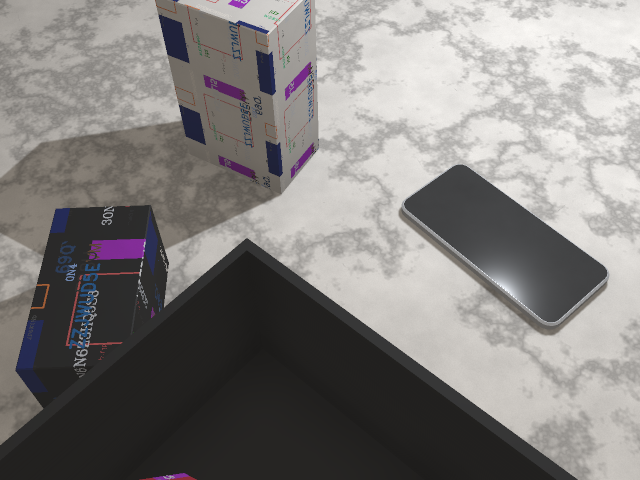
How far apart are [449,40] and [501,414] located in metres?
0.405

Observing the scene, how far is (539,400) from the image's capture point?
0.495m

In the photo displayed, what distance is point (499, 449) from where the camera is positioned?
36.2cm

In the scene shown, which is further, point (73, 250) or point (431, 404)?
point (73, 250)

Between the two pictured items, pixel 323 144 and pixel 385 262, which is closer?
pixel 385 262

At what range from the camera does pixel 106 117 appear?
0.676 meters

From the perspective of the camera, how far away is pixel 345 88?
2.279 feet

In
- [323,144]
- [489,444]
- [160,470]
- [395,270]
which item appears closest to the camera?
[489,444]

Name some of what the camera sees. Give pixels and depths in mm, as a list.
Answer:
- box (90, 293): 469 mm

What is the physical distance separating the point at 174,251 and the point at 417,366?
0.266 meters

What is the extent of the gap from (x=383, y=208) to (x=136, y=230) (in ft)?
0.678

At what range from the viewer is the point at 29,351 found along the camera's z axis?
444 millimetres

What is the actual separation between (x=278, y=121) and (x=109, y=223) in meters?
0.147

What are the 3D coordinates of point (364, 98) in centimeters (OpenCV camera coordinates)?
(4.2, -13.3, 68.5)

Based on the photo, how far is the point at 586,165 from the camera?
2.058 ft

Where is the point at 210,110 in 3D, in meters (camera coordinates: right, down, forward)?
(-0.087, -0.103, 0.580)

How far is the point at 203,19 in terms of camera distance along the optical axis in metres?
0.508

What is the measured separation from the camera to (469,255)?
0.560 m
